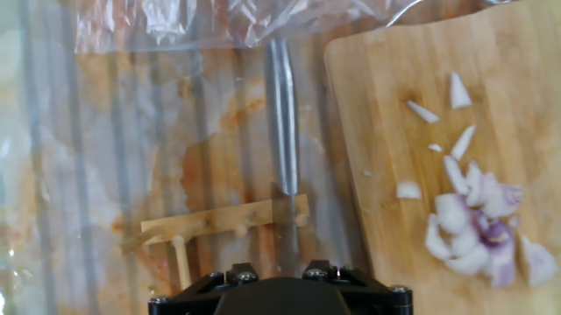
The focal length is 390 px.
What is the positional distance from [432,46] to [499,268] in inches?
8.31

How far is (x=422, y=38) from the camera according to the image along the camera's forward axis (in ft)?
1.225

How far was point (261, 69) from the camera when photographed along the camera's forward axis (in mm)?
389

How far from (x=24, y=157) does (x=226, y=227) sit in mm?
208

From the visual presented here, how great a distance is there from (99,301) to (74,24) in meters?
0.270

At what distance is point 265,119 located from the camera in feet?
1.273

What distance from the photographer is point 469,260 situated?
0.356m

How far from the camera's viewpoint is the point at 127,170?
15.21 inches

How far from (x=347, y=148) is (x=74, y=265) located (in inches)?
11.27

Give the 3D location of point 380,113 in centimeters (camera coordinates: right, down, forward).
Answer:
(9.1, -4.7, 37.2)

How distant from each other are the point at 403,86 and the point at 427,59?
1.33 inches

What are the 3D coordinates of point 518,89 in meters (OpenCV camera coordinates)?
(0.220, -0.069, 0.373)

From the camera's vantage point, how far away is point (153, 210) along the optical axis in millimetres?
386

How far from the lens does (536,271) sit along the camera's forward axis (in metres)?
0.369

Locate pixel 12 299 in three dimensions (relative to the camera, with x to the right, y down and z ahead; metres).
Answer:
(-0.265, 0.133, 0.385)

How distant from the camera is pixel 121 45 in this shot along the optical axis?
0.385 metres

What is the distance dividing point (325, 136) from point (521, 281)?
0.228 meters

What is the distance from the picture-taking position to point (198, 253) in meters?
0.386
